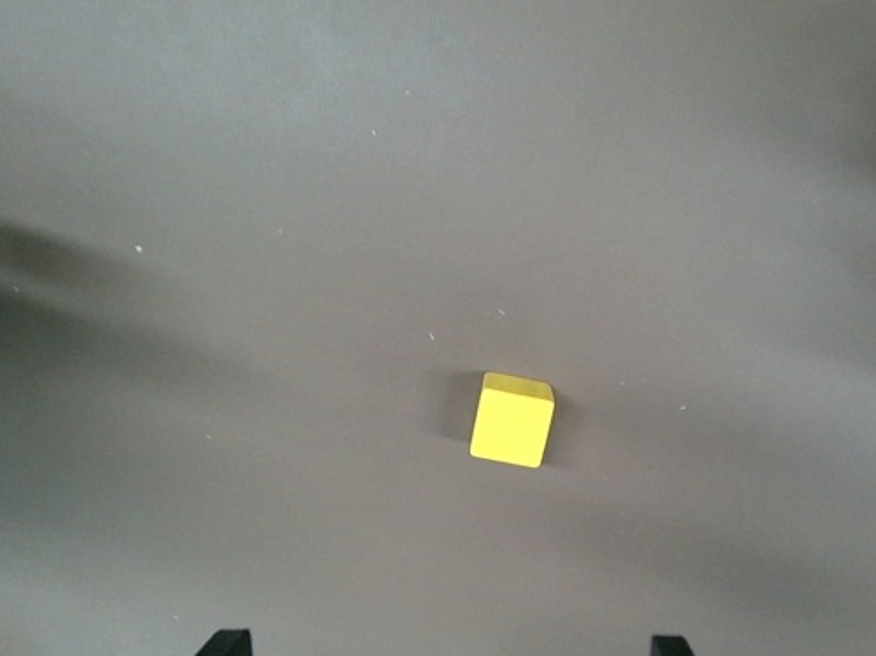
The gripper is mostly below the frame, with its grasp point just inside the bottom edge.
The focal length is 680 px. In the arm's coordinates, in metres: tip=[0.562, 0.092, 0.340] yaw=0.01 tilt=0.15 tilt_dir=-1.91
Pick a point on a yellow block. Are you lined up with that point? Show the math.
Yellow block: at (516, 406)
Going straight down, the gripper lands at: (507, 365)
Offset right in the picture ≈ 0.008 m
Offset up in the picture ≈ -0.019 m
Picture right, in the arm's axes = (cos(yaw), sin(yaw)) = (cos(0.01), sin(0.01)) = (1.000, 0.010)
Picture up, in the arm's axes = (-sin(yaw), cos(yaw)) = (-0.010, 1.000)
Move = offset right × picture right + offset up × picture up = 0.008 × (1.000, 0.010) + (-0.019) × (-0.010, 1.000) = (0.008, -0.019) m
New position = tip + move = (0.562, 0.092) + (0.008, -0.019) = (0.570, 0.073) m
Length of the move = √(0.008² + (-0.019)²) = 0.021 m
Lined up (within 0.02 m)? 0.021 ≥ 0.02, so no
